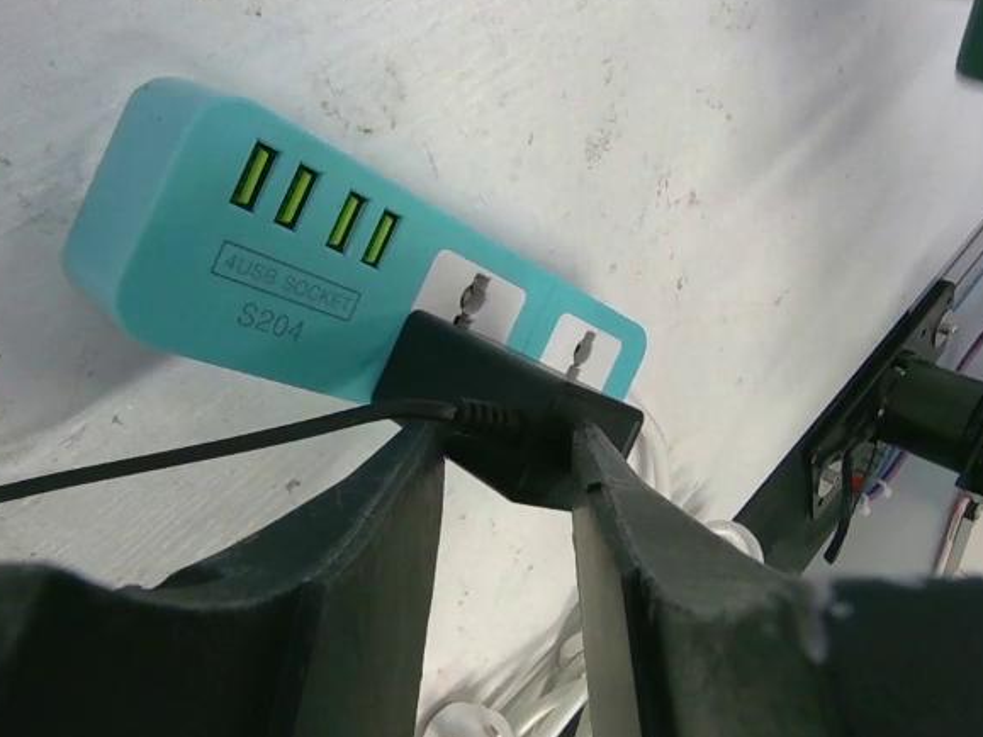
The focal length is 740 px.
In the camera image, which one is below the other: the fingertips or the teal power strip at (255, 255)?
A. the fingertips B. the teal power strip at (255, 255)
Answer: A
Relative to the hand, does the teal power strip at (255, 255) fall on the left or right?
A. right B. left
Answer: B
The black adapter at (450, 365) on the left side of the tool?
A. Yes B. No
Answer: A
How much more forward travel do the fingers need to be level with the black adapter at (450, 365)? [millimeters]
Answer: 18mm
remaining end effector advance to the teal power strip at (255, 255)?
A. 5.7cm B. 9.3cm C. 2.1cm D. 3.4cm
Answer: C
